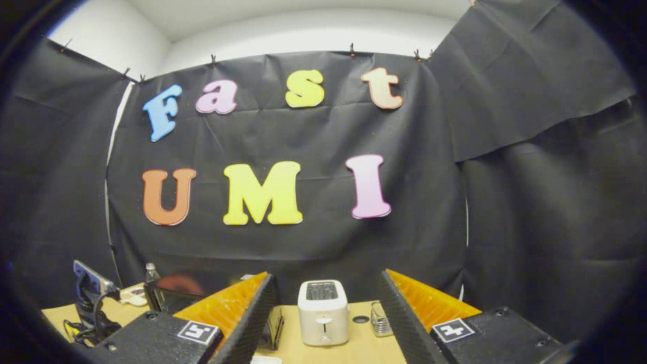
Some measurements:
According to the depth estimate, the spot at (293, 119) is 100.8 cm from the camera.
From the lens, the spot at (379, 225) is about 93.3 cm away.
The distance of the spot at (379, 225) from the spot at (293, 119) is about 67.1 cm.
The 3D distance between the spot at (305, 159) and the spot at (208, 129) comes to 52.1 cm.
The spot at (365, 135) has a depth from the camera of 100.7 cm.
